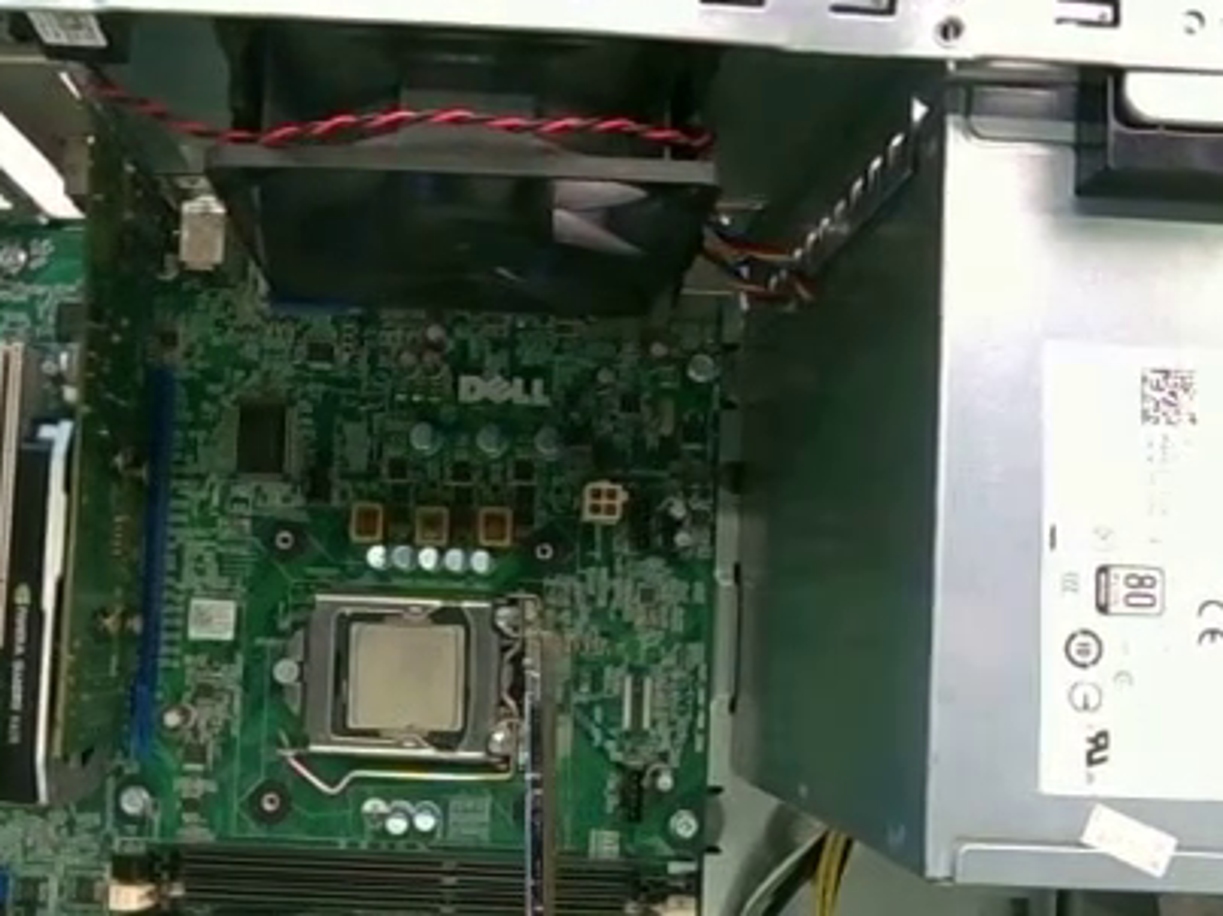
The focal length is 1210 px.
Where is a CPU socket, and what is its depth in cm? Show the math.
Location: (399, 671)
Edge pixels: (303, 672), (504, 683)
Size in the image = sqrt((504 - 303)**2 + (683 - 672)**2) = 201 px
True size ~ 5.6 cm
Depth = focal length * true size / size in the image = 1210 * 5.6 / 201 = 33.7 cm
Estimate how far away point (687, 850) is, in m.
0.34
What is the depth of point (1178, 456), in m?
0.21
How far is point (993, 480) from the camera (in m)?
0.21
